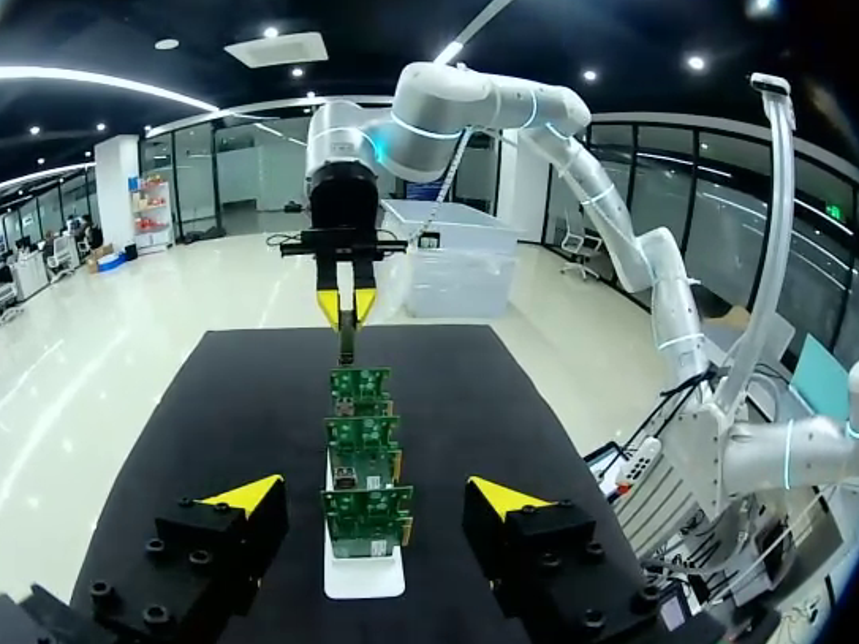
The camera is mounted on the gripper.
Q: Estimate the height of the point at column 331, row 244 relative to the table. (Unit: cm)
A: Measured up from the table, the point at column 331, row 244 is at 26.8 centimetres.
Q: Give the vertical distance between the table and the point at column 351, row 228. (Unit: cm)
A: The point at column 351, row 228 is 28.5 centimetres above the table.
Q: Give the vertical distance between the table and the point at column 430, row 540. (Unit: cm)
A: Relative to the table, the height of the point at column 430, row 540 is 0.0 centimetres.
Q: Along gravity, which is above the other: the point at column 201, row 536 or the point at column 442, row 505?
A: The one that's higher is the point at column 201, row 536.
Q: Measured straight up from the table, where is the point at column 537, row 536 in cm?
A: The point at column 537, row 536 is 27.7 centimetres above the table.
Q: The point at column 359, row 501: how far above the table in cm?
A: The point at column 359, row 501 is 13.7 centimetres above the table.
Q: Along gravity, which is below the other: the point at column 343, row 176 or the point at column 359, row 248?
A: The one that's lower is the point at column 359, row 248.
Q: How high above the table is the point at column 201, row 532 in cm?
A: Relative to the table, the height of the point at column 201, row 532 is 27.6 centimetres.
